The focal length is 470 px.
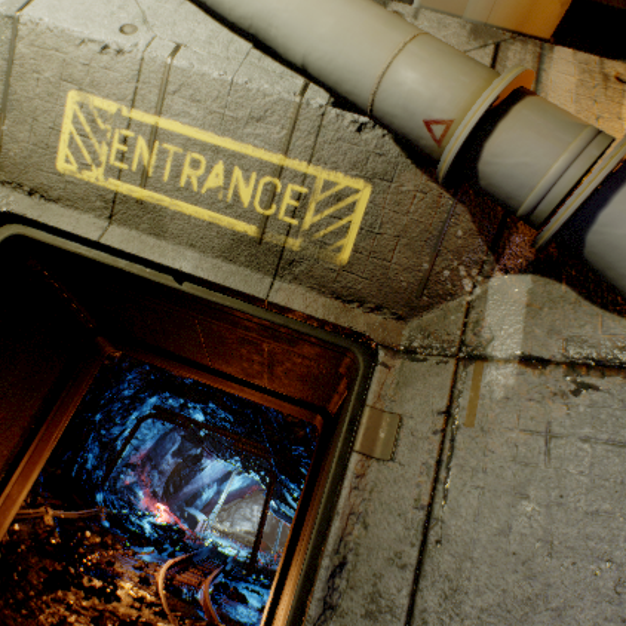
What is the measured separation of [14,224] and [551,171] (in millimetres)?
2406

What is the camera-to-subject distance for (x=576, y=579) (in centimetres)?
145

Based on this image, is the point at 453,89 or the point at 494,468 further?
the point at 494,468

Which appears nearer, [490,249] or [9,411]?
[490,249]

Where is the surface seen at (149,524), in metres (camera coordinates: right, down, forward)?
(-5.36, 6.79, 15.97)

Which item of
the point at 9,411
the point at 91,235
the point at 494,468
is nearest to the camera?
the point at 494,468

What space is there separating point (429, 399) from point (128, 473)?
2038 centimetres

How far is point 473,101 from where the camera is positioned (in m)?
1.53

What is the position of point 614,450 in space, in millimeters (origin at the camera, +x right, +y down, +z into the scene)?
(936, 417, 1552)

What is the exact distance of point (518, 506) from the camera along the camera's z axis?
5.28 feet

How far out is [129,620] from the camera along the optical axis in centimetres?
546

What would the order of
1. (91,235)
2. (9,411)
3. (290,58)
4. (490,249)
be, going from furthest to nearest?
(9,411), (91,235), (490,249), (290,58)

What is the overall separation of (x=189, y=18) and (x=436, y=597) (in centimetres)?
253

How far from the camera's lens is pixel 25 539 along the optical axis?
8.05m

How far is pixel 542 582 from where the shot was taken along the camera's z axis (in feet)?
4.87

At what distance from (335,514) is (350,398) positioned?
1.66 feet

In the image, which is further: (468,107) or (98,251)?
(98,251)

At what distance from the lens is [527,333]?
188 centimetres

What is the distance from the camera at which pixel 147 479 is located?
22.0m

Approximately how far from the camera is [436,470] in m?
1.79

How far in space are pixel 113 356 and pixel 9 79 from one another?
8341 mm

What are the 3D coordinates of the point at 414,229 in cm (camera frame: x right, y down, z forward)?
(44, -37, 206)

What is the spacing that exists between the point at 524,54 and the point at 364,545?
227cm
